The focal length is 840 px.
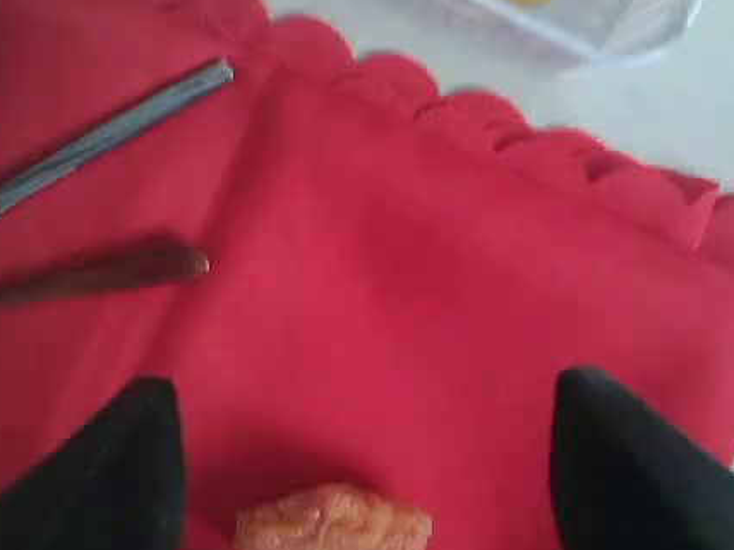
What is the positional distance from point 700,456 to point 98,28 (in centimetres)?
30.1

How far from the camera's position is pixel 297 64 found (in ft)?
1.07

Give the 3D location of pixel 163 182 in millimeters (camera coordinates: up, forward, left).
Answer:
(37, 332, 81)

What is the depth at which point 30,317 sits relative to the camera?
0.34 m

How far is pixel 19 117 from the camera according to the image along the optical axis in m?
0.34

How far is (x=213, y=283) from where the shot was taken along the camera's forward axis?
1.087 feet

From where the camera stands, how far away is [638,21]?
0.920 feet

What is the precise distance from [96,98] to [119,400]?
25.6cm

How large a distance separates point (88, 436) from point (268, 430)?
0.24 metres

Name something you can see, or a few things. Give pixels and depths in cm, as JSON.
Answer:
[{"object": "cloth", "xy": [412, 268], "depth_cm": 32.4}]

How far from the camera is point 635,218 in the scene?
1.029 ft

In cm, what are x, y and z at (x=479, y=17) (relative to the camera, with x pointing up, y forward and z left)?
(8.6, 27.7, -3.8)

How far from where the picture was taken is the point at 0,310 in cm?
33.9

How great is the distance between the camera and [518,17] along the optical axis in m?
0.24

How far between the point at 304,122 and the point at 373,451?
0.424 feet
